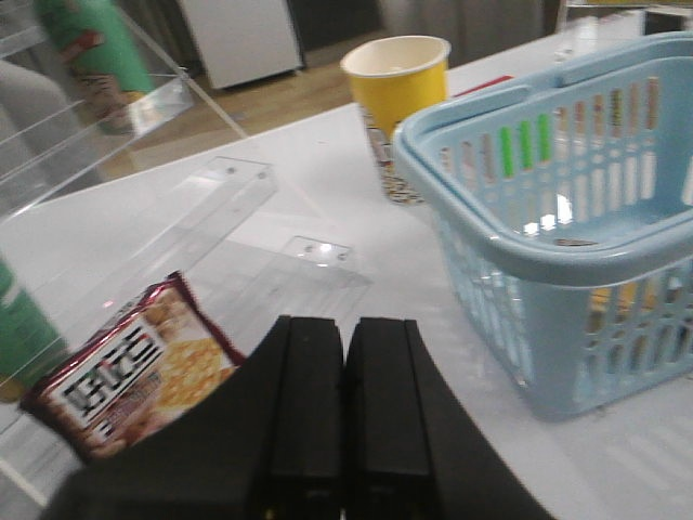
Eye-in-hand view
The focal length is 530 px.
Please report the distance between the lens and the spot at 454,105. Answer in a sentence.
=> The depth of the spot at 454,105 is 17.7 in.
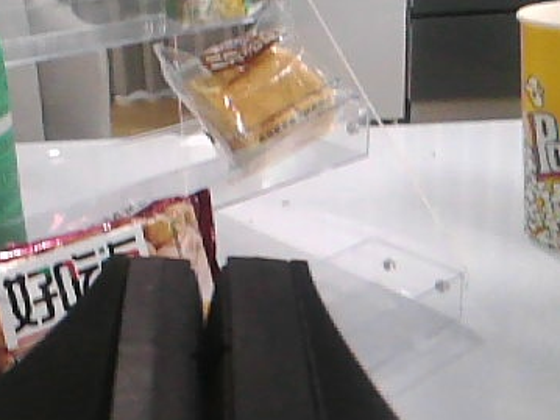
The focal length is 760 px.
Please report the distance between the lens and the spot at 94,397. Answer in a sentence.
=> The depth of the spot at 94,397 is 3.2 in.
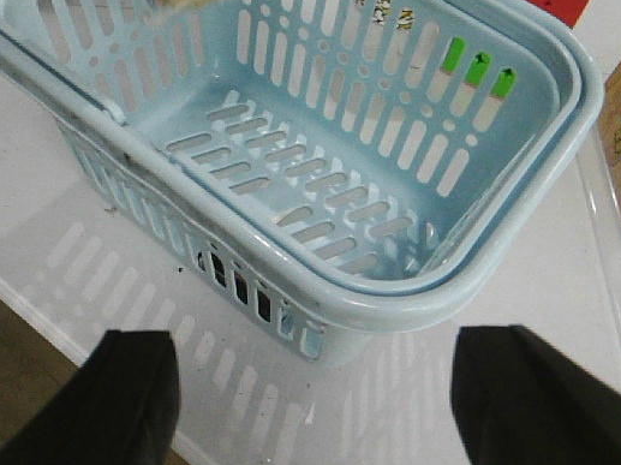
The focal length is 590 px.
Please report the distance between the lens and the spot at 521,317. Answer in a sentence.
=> The depth of the spot at 521,317 is 17.9 in.
